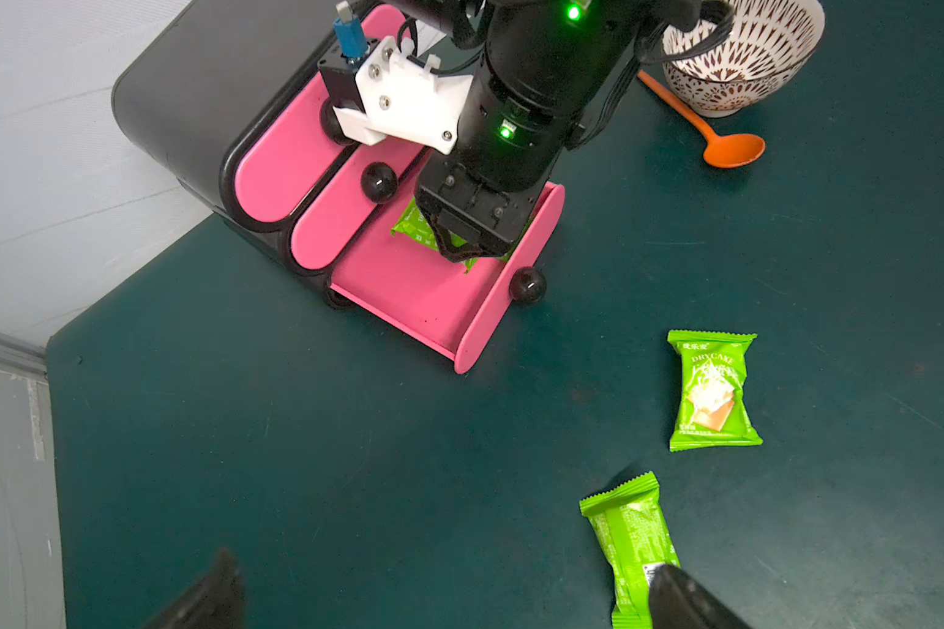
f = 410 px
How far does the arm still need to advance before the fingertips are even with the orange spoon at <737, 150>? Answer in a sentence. Looking down the gripper's axis, the fingertips are behind the orange spoon at <737, 150> by 32.3 centimeters.
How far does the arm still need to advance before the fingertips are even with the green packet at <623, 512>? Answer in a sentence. Looking down the gripper's axis, the fingertips are behind the green packet at <623, 512> by 13.3 centimeters.
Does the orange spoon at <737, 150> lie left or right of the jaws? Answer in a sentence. Measured against the claw, the orange spoon at <737, 150> lies right.
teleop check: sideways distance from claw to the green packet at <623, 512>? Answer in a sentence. The sideways correction needed to align the end effector with the green packet at <623, 512> is 11.3 centimeters right.
